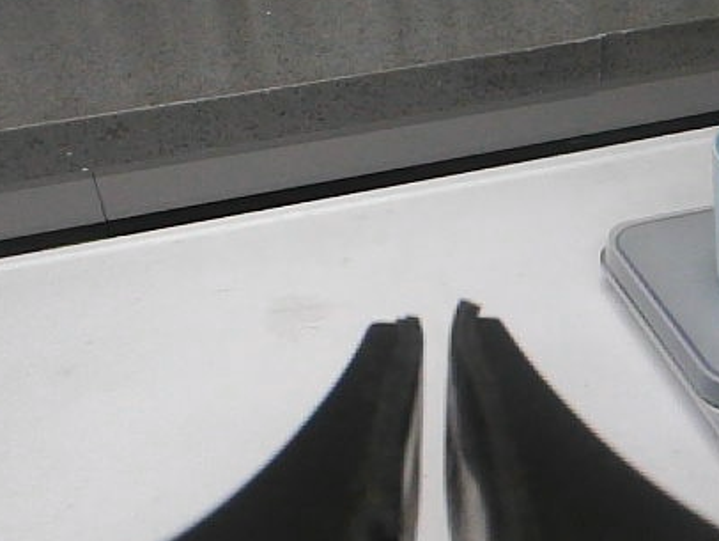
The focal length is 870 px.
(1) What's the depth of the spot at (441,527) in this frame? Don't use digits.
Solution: sixteen inches
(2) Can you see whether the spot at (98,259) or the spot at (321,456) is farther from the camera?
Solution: the spot at (98,259)
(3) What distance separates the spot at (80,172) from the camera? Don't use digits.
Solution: twenty-four inches
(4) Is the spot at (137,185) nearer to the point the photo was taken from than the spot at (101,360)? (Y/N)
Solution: N
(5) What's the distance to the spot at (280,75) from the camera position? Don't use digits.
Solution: twenty-four inches
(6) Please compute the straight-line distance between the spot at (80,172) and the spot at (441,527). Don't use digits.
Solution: fourteen inches
